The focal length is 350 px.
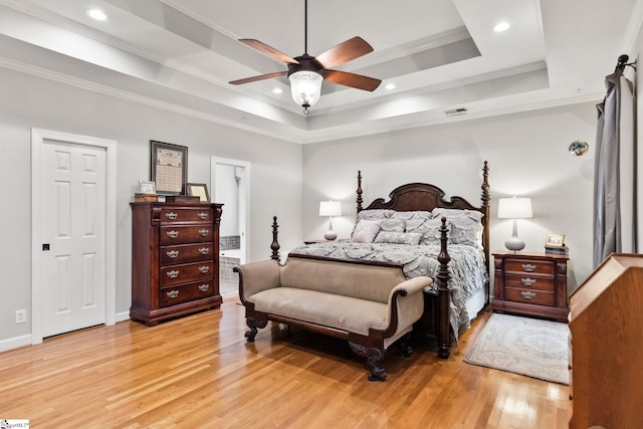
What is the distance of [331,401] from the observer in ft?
7.57

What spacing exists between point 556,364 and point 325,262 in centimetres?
210

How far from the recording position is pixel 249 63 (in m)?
3.89

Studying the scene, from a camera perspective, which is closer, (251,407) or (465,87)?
(251,407)

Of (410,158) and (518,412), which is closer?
(518,412)

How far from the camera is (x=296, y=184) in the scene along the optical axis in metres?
6.56

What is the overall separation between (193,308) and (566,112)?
202 inches

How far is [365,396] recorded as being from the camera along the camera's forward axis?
2365 mm

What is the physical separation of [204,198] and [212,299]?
1360 millimetres

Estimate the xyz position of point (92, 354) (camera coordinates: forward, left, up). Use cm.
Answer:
(308, 203, -124)

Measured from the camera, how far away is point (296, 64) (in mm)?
2510

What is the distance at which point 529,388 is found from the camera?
2457 millimetres

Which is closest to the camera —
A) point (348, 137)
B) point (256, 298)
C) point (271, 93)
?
point (256, 298)

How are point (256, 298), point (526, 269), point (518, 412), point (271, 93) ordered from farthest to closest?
point (271, 93), point (526, 269), point (256, 298), point (518, 412)

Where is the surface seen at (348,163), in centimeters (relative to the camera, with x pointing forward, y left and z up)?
(611, -47, 90)

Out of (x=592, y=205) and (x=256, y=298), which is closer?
(x=256, y=298)

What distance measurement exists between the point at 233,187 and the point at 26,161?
5.07 metres

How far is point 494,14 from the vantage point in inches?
108

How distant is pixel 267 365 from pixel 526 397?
1.90 meters

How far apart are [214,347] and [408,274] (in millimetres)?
1905

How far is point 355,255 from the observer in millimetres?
3338

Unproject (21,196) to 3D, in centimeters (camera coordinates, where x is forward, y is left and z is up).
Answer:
(327, 283, 17)

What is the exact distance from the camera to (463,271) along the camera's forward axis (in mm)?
3404
